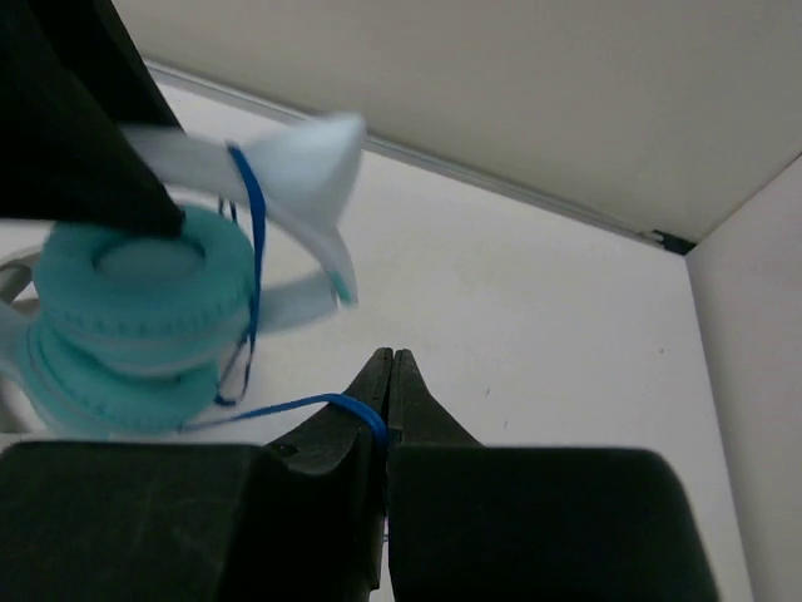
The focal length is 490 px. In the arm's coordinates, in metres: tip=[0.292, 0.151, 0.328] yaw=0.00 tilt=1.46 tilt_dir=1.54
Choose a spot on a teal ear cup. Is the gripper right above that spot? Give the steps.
Teal ear cup: at (129, 335)
Going straight down, the gripper lands at: (318, 526)
Offset right in the picture ≈ -0.092 m
Offset up in the picture ≈ 0.022 m
Picture right, in the arm's axes = (cos(yaw), sin(yaw)) = (cos(0.00), sin(0.00)) = (1.000, 0.000)
Picture up, in the arm's axes = (-sin(yaw), cos(yaw)) = (0.000, 1.000)
Move = offset right · picture right + offset up · picture up = -0.092 · (1.000, 0.000) + 0.022 · (0.000, 1.000) = (-0.092, 0.022) m
New position = tip + move = (0.292, 0.151) + (-0.092, 0.022) = (0.200, 0.173) m
Length of the move = √((-0.092)² + 0.022²) = 0.095 m
Lined up (within 0.02 m)? 0.095 ≥ 0.02, so no
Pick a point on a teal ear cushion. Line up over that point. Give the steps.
Teal ear cushion: at (173, 320)
Going straight down, the gripper lands at: (318, 526)
Offset right in the picture ≈ -0.077 m
Offset up in the picture ≈ 0.029 m
Picture right, in the arm's axes = (cos(yaw), sin(yaw)) = (cos(0.00), sin(0.00)) = (1.000, 0.000)
Picture up, in the arm's axes = (-sin(yaw), cos(yaw)) = (0.000, 1.000)
Move = offset right · picture right + offset up · picture up = -0.077 · (1.000, 0.000) + 0.029 · (0.000, 1.000) = (-0.077, 0.029) m
New position = tip + move = (0.292, 0.151) + (-0.077, 0.029) = (0.215, 0.180) m
Length of the move = √((-0.077)² + 0.029²) = 0.082 m
Lined up before moving (within 0.02 m)? 0.082 ≥ 0.02, so no
